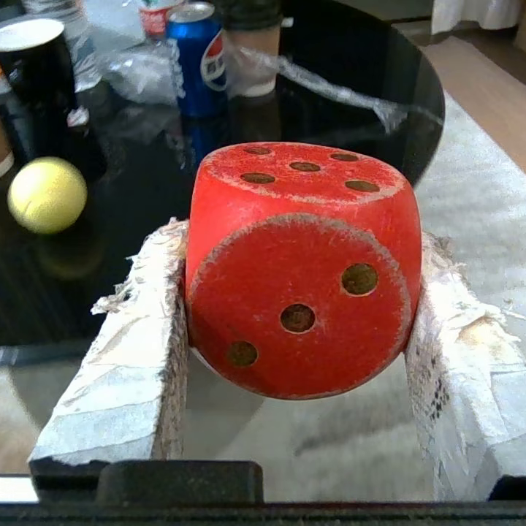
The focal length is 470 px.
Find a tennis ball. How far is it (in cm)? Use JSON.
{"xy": [47, 194], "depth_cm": 40.8}
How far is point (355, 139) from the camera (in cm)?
53.3
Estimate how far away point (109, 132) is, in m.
0.569
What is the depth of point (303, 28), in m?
0.745
